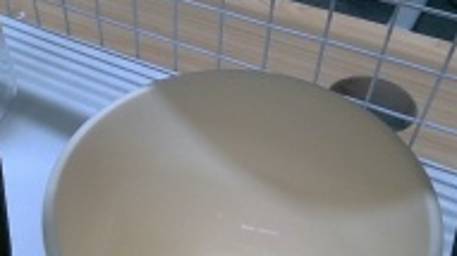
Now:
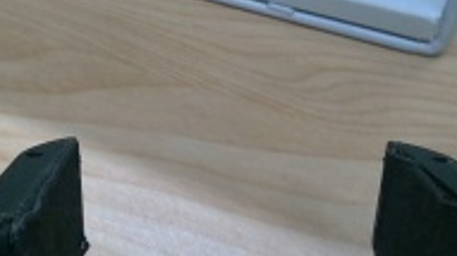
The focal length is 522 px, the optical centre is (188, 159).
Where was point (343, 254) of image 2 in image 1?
out of view
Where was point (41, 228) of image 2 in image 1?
on the gripper
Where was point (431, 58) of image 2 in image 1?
out of view
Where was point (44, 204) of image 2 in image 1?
on the gripper
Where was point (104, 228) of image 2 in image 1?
out of view
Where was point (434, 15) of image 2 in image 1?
out of view
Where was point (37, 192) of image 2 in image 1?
on the gripper
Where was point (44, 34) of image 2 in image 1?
out of view
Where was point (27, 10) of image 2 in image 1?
out of view
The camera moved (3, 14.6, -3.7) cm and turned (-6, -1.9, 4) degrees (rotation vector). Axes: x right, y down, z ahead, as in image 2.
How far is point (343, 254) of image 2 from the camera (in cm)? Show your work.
In image 1: out of view, so can't triangulate
Depth by eye ≈ 14.0 cm
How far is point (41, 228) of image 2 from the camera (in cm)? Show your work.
In image 1: it moves with the camera, so can't triangulate
Depth by eye ≈ 8.0 cm
